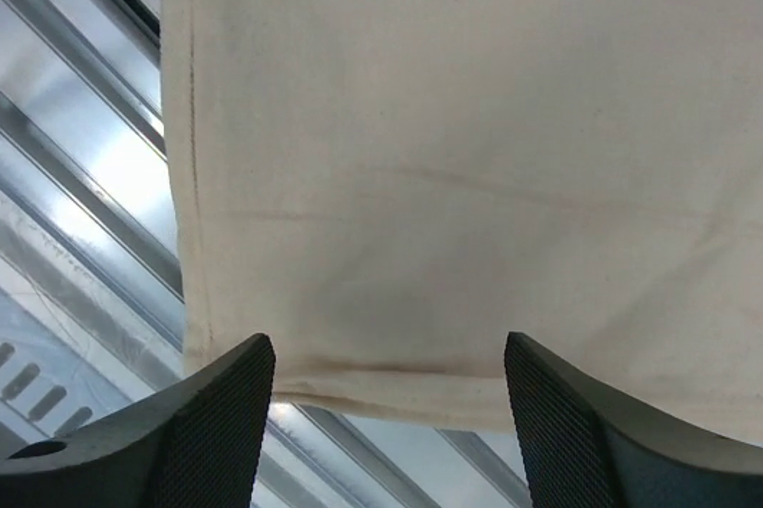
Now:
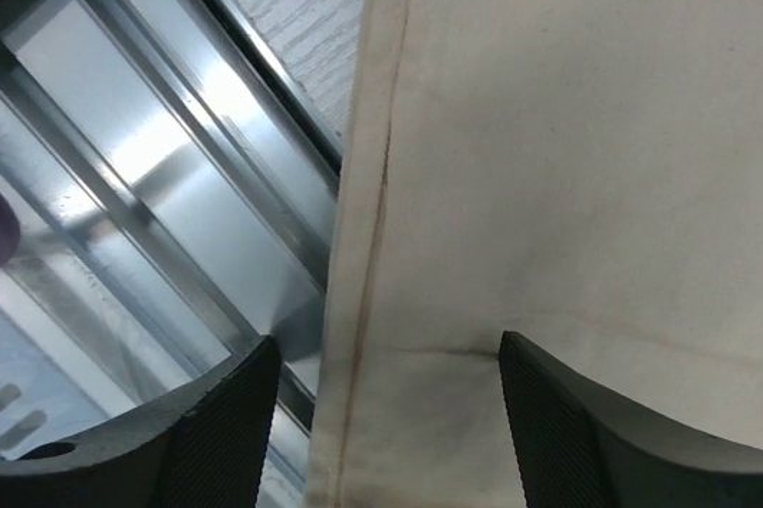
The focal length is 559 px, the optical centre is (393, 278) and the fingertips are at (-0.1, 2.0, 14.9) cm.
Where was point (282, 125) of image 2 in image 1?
[111, 12]
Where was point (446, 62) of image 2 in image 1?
out of view
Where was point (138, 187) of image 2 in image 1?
[5, 88]
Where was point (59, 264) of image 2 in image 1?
out of view
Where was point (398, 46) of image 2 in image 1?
out of view
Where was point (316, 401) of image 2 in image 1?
[181, 267]
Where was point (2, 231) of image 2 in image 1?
out of view
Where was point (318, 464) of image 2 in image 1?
[192, 322]
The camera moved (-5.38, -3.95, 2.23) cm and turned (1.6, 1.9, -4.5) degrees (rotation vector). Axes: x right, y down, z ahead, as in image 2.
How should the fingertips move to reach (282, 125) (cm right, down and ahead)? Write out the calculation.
Match in image 1: (111, 12)
Lens distortion: small
Corrected for the turn = (111, 12) rotated by (-1.6, -1.9, 4.5) degrees = (113, 5)
Disparity in x = 113 - 282 = -169 px
Pixels from centre = 113 - 393 = -280 px
Depth = (focal length * move right - pixels from centre * move ahead) / disparity = (559 * (-5.38) - (-280) * 2.23) / (-169) = (-3007.42 - (-624.4)) / (-169) = -2383.02 / (-169) = 14.1 cm
Right of the camera = (x - centre x) * depth / focal length = (282 - 393) * 14.1 / 559 = -2.8 cm
Down from the camera = (y - centre y) * depth / focal length = (125 - 278) * 14.1 / 559 = -3.9 cm
Offset = (right, down, depth) - fingertips = (-2.8, -3.9, 14.1) - (-0.1, 2.0, 14.9) = (-2.7, -5.9, -0.8) cm
Between the fingers? no
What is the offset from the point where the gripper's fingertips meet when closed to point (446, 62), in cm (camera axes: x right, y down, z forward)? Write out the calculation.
Match in image 1: out of view, so can't triangulate
Depth ~ 13.4 cm
Right of the camera = (x - centre x) * depth / focal length = (446 - 393) * 13.4 / 559 = 1.3 cm
Down from the camera = (y - centre y) * depth / focal length = (62 - 278) * 13.4 / 559 = -5.2 cm
Offset = (right, down, depth) - fingertips = (1.3, -5.2, 13.4) - (-0.1, 2.0, 14.9) = (1.4, -7.2, -1.5) cm
Between the fingers? no
